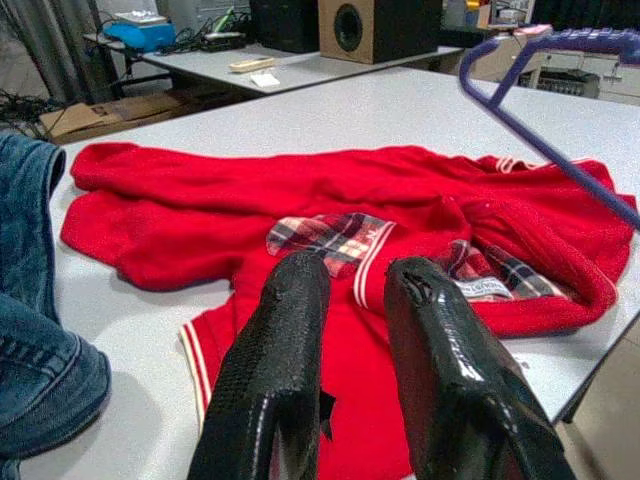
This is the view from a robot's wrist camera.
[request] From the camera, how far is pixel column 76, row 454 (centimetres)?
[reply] About 21.5 centimetres
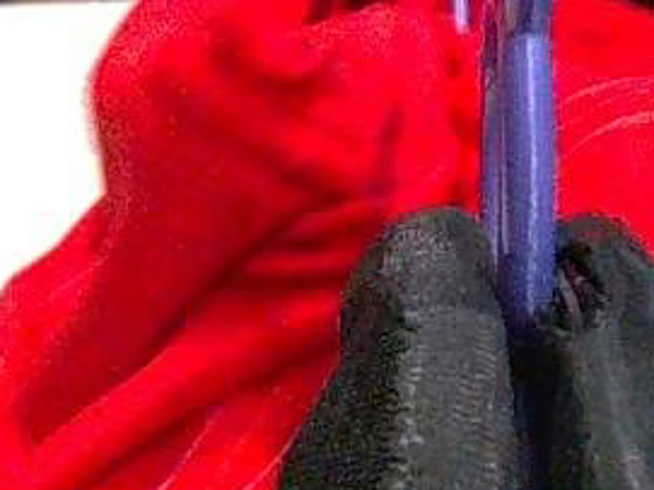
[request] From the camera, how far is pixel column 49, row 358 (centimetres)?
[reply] About 15.7 centimetres
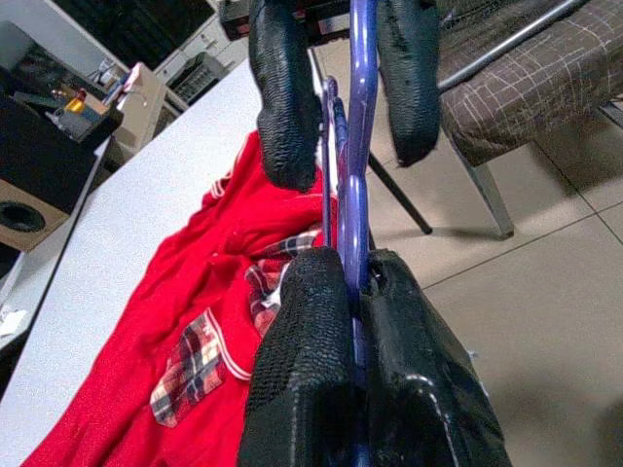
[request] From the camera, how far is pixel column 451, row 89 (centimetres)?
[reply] About 81.3 centimetres
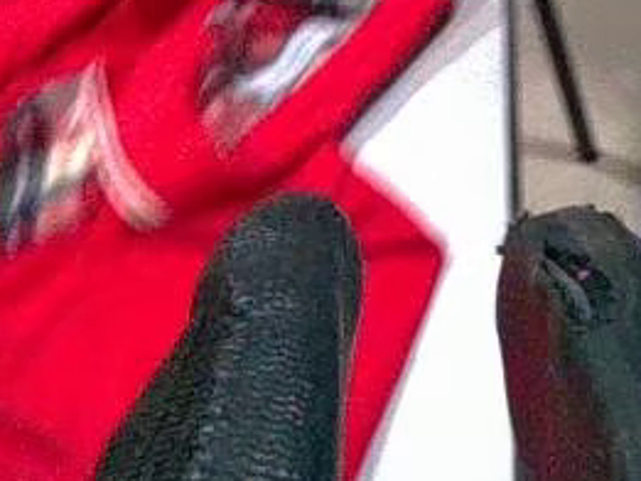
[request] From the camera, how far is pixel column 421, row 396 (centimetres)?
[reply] About 29.1 centimetres
